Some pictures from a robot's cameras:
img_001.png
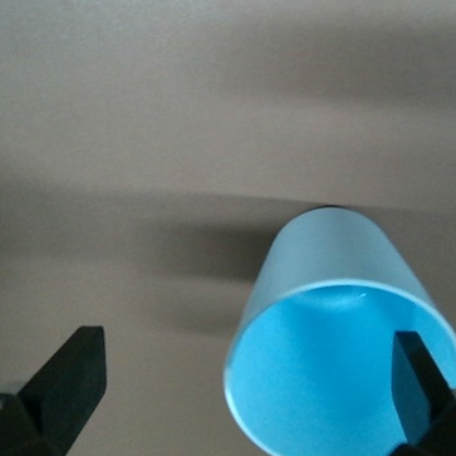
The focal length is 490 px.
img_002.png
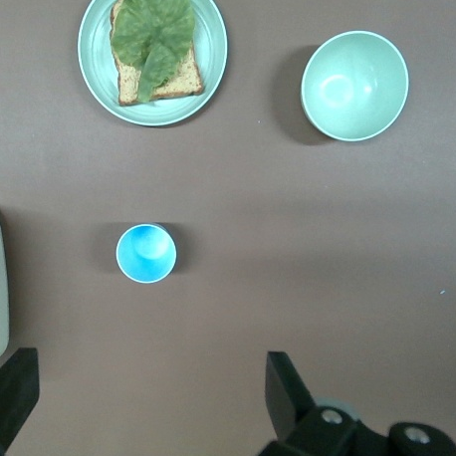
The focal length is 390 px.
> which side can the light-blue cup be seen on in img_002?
left
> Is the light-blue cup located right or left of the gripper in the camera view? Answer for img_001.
right
